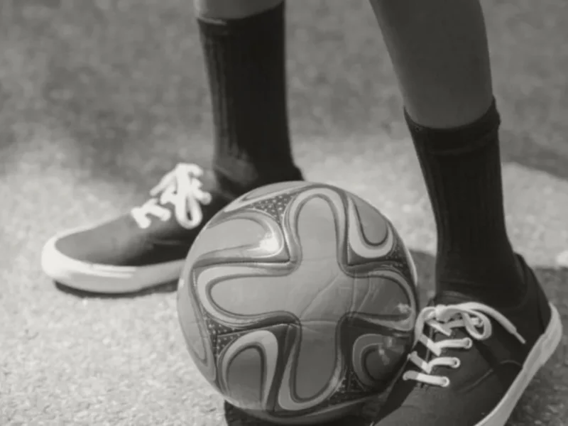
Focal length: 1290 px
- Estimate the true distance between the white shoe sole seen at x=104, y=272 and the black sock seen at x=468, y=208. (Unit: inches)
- 15.9 in
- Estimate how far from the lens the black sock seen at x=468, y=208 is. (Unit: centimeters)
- 109.6 cm
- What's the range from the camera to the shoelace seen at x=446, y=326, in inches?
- 44.0 in
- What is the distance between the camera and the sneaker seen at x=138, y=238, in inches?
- 51.6 in
